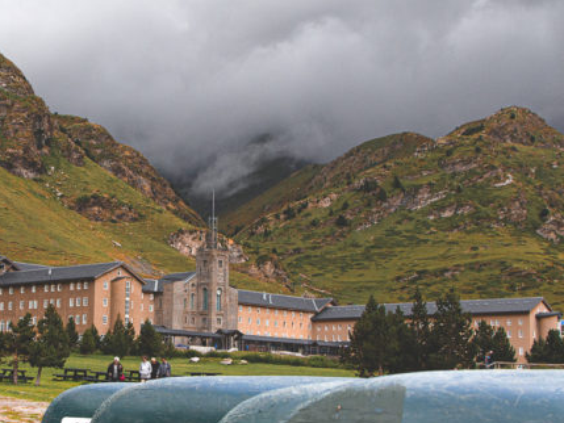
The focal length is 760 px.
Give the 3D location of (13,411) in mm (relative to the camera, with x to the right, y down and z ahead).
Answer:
(-6808, 5131, 18410)

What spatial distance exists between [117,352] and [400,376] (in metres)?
71.6

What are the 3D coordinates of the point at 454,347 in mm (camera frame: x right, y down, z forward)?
(13454, 11049, 64982)

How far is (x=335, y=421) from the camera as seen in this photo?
3416mm

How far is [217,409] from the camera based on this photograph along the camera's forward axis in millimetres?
6906

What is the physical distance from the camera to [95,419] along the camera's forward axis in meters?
7.28

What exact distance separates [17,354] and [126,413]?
30.3 metres

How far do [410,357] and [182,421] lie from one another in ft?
196

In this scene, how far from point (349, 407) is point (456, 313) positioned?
65.9 meters

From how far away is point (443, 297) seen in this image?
73.4 metres

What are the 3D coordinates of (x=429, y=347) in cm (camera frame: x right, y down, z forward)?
(1149, 1107, 6474)

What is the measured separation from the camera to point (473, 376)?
3765mm

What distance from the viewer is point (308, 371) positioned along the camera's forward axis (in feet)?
269

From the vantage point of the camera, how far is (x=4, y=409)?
62.2ft

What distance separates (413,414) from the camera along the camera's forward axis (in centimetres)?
339

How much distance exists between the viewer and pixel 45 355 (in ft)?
131

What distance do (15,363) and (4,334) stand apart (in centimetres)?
195
